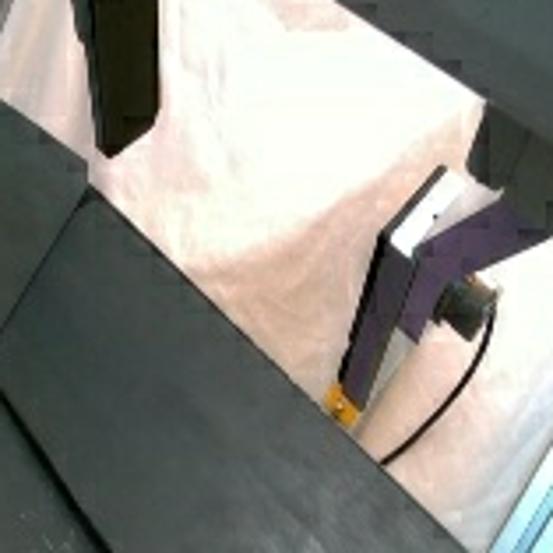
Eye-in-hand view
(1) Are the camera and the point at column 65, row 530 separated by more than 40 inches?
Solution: no
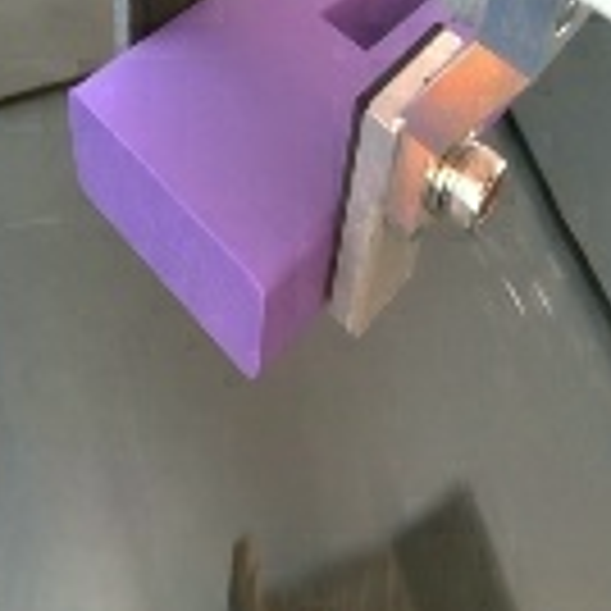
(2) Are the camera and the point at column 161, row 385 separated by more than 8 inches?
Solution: yes
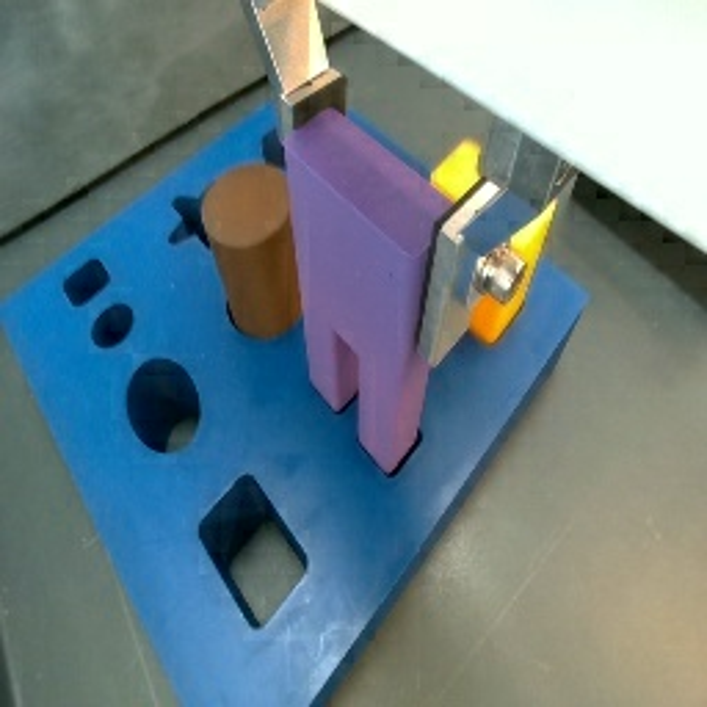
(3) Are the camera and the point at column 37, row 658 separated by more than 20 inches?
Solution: no
